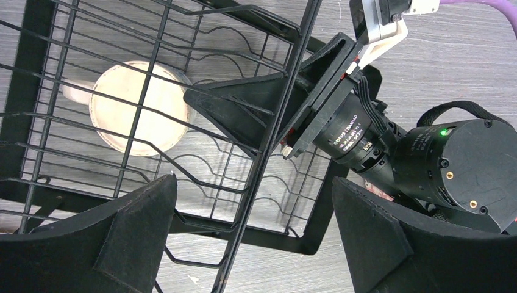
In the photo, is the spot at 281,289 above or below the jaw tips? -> below
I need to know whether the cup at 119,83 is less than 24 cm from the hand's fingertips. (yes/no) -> yes
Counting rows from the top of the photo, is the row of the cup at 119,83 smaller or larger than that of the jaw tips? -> smaller
